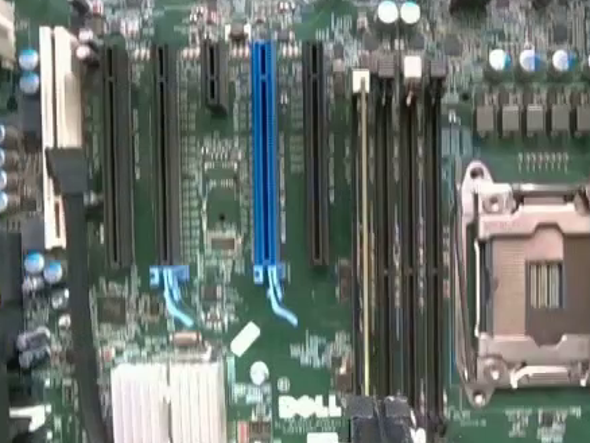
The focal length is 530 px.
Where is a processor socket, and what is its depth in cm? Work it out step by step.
Location: (544, 251)
Edge pixels: (541, 185), (544, 386)
Size in pixels = sqrt((544 - 541)**2 + (386 - 185)**2) = 201 px
Real size ~ 8.3 cm
Distance = focal length * real size / size in pixels = 530 * 8.3 / 201 = 21.9 cm
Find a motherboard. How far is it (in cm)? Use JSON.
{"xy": [361, 155], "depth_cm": 21.8}
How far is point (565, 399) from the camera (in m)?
0.224
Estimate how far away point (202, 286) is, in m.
0.220
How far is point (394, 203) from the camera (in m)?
0.219
